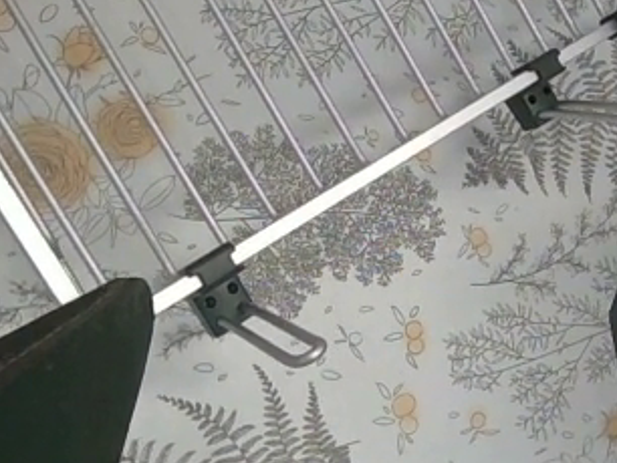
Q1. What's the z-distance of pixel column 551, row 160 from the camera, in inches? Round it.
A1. 17 inches.

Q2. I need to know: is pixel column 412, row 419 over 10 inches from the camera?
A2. Yes.

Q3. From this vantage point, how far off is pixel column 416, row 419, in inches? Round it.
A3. 15 inches.

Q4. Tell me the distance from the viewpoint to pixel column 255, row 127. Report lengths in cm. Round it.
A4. 37 centimetres.

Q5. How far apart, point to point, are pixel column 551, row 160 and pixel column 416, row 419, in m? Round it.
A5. 0.16 metres.

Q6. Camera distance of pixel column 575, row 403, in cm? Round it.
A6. 42 centimetres.

